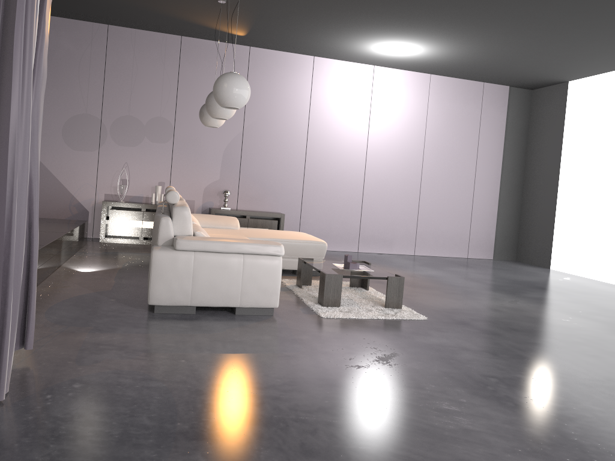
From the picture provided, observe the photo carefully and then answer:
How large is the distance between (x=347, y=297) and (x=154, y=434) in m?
2.95

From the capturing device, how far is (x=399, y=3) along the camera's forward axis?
222 inches

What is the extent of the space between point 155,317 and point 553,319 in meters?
3.34

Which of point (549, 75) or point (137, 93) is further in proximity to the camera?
point (549, 75)

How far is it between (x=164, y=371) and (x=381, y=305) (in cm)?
232

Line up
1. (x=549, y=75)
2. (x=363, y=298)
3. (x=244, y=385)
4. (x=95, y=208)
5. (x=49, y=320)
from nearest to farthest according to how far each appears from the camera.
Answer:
1. (x=244, y=385)
2. (x=49, y=320)
3. (x=363, y=298)
4. (x=95, y=208)
5. (x=549, y=75)

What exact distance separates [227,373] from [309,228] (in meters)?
5.71

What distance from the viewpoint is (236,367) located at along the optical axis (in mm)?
2769

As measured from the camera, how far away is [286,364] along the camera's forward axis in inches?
113

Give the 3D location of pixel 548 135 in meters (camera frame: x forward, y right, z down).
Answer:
(8.81, 3.98, -1.13)

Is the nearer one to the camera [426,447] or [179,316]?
[426,447]

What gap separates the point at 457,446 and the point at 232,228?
4434 millimetres

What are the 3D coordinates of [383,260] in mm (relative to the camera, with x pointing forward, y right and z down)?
(7835, 1119, 825)

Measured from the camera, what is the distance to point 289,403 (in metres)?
2.37

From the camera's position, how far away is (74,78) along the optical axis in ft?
24.1

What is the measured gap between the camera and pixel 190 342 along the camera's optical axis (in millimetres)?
3119

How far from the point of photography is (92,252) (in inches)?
245

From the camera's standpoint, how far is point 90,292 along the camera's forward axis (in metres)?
4.17

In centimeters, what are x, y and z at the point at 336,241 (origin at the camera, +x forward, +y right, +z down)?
(846, 46, 59)

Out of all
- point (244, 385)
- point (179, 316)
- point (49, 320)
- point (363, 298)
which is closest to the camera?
point (244, 385)

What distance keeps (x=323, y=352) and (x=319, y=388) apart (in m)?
0.58

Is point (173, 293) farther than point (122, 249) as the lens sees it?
No

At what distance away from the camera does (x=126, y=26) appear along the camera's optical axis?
7417 millimetres
